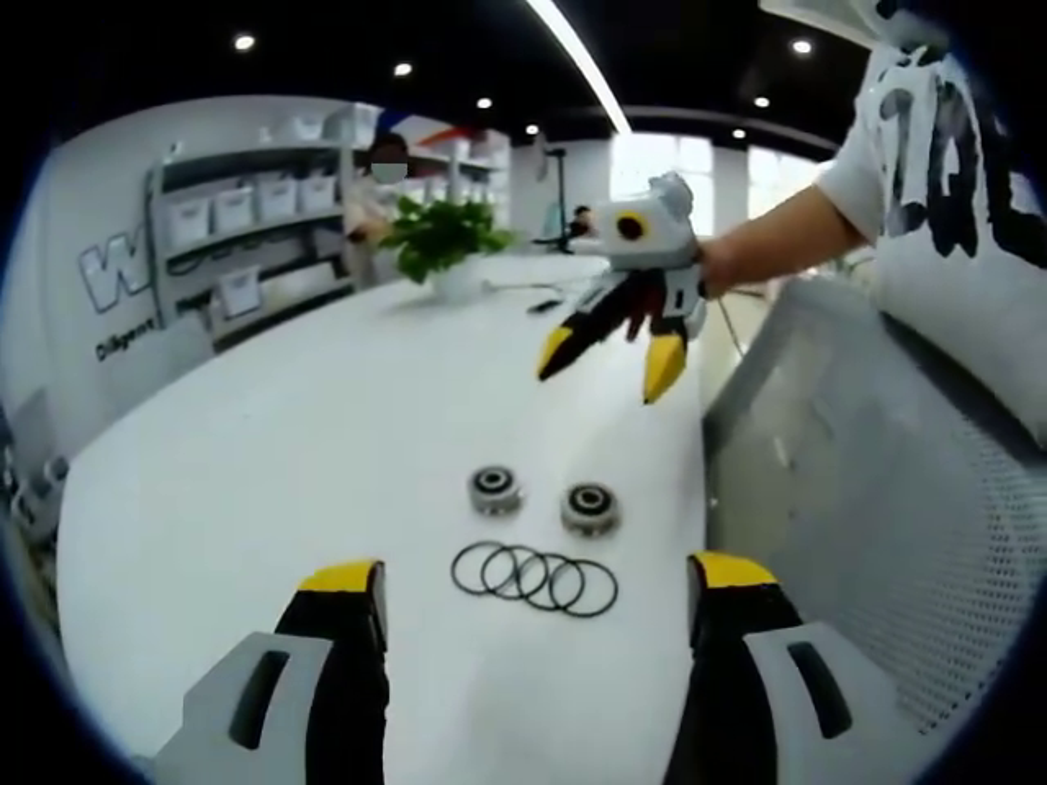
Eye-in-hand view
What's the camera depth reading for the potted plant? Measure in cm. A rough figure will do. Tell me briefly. Close to 78 cm.
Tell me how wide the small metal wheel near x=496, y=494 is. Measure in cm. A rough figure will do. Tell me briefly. Approximately 4 cm.
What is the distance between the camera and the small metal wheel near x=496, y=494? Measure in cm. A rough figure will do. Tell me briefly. It's about 25 cm away.
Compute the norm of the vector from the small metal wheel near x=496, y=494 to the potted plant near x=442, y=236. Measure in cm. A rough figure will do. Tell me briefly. Somewhere around 75 cm.
